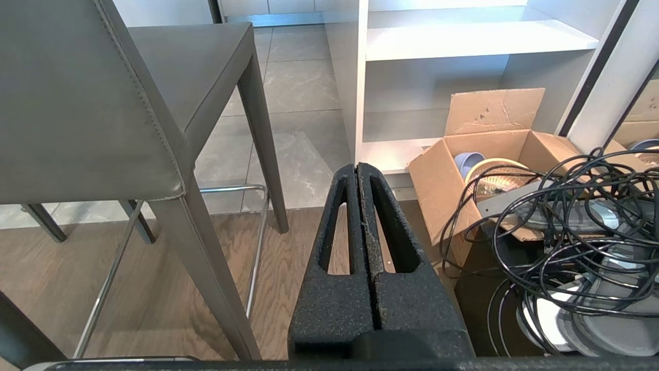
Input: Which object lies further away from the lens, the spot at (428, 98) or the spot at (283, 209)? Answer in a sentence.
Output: Given the spot at (428, 98) and the spot at (283, 209), the farther one from the lens is the spot at (428, 98).
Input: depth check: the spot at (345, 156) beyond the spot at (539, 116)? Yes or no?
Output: Yes.
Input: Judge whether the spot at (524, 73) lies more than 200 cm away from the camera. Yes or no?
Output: No.
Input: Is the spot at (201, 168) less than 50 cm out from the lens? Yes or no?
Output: No.
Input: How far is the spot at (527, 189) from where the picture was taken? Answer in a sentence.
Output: The z-distance from the camera to the spot at (527, 189) is 70.1 cm.
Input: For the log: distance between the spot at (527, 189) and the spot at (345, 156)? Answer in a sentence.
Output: distance from the spot at (527, 189) to the spot at (345, 156) is roughly 62.1 cm
